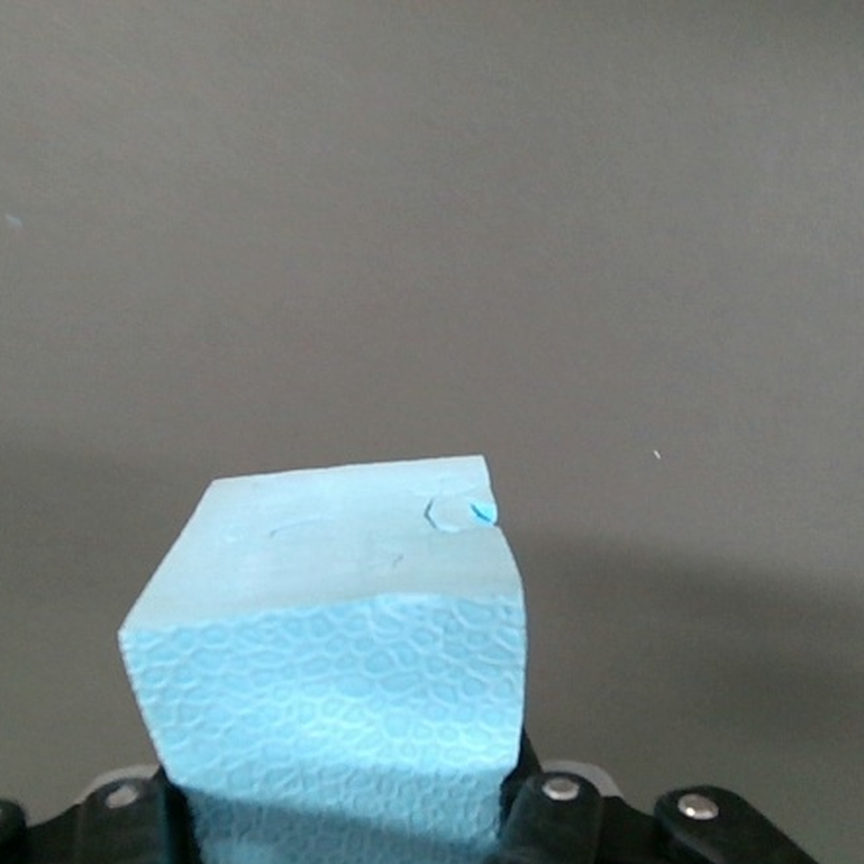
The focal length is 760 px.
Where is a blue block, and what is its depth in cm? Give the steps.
Location: (325, 635)
Edges: (142, 709), (523, 674)
Size in pixels = √((523 - 142)² + (709 - 674)²) = 383 px
Actual size ≈ 5.6 cm
Distance from the camera = focal length × actual size / size in pixels = 760 × 5.6 / 383 = 11.1 cm
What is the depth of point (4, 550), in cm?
48.7
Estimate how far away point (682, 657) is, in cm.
49.0
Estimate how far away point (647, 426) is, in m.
0.456
